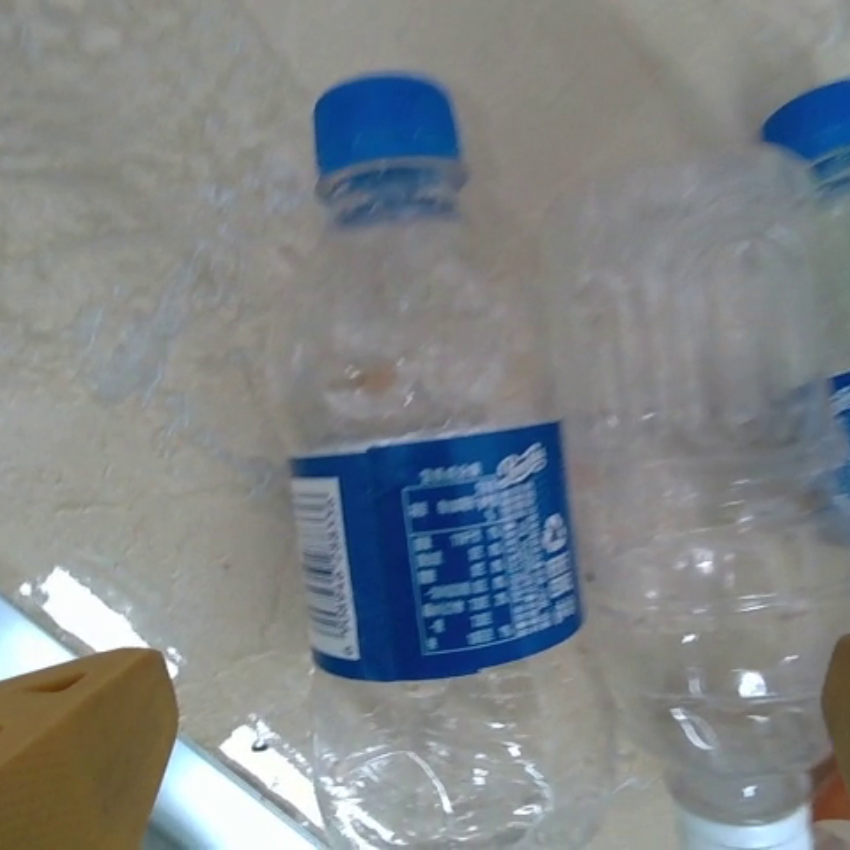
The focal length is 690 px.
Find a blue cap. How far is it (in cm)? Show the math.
Location: (838, 115)
Edge pixels: (814, 89), (835, 151)
Apparent size = sqrt((835 - 814)**2 + (151 - 89)**2) = 65 px
Actual size ~ 1.7 cm
Distance = focal length * actual size / apparent size = 690 * 1.7 / 65 = 18.0 cm
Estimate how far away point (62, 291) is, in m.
0.160
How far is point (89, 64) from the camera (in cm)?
16.1
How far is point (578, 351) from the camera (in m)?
0.164
